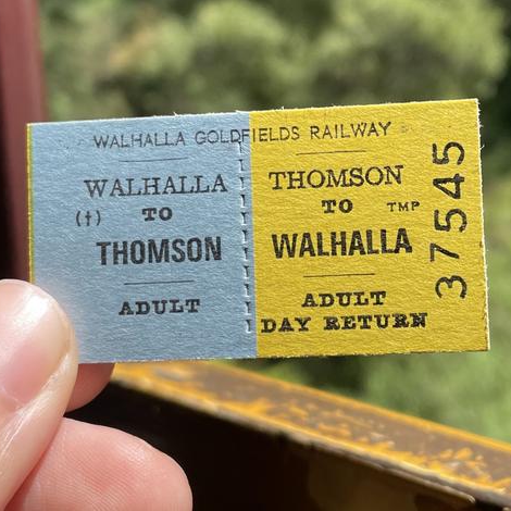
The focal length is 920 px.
- The train ticket length (inches)? Just the number.
= 2.2
- Depth estimate for the train ticket, please. I need it in inches. Just the number.
= 4.6
